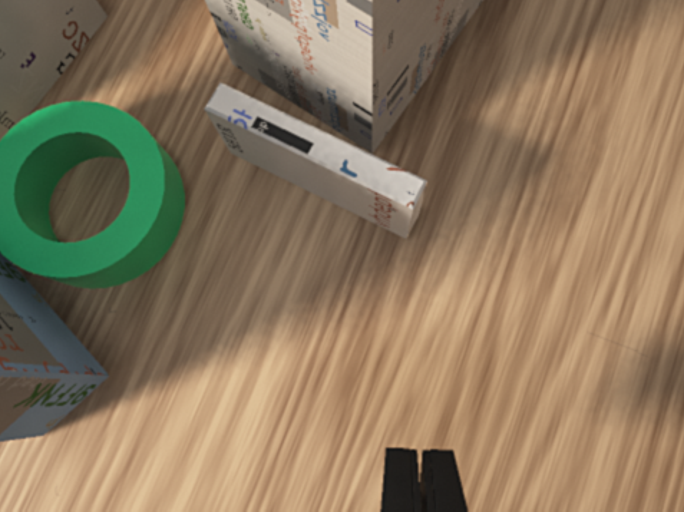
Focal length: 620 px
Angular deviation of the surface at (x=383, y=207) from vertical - 0 degrees
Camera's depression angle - 78 degrees
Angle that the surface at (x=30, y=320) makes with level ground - 90 degrees
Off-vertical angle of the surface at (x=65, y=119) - 90 degrees
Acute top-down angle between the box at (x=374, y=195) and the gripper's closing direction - 25 degrees
